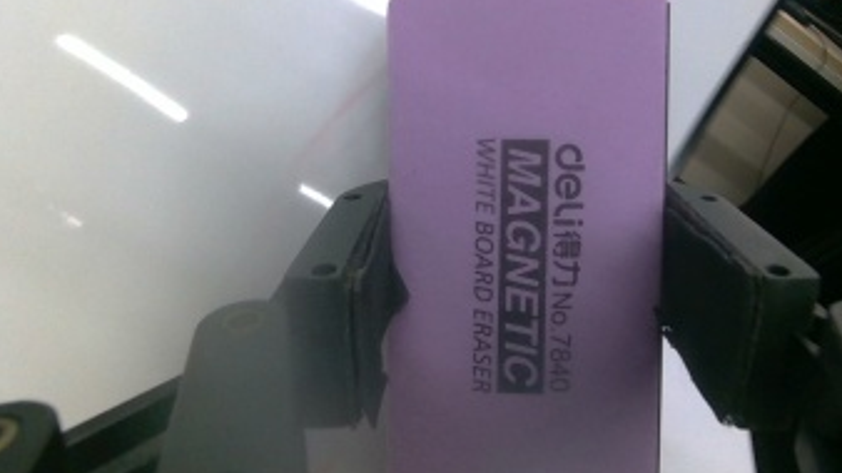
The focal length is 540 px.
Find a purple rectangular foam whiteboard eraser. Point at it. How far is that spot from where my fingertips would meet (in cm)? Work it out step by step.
Where the fingertips would meet: at (517, 220), depth ≈ 11.2 cm
Purple rectangular foam whiteboard eraser: at (529, 38), depth ≈ 8.5 cm
Ahead = object depth − fingertip depth = 8.5 − 11.2 = -2.7 cm
Right of the fingertips ≈ 0.0 cm
Down from the fingertips ≈ -3.0 cm
Distance = √(ahead² + right² + down²) = √((-2.7)² + 0.0² + (-3.0)²) = 4.0 cm
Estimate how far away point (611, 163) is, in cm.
8.8
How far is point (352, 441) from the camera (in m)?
0.105
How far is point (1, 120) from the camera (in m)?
0.111
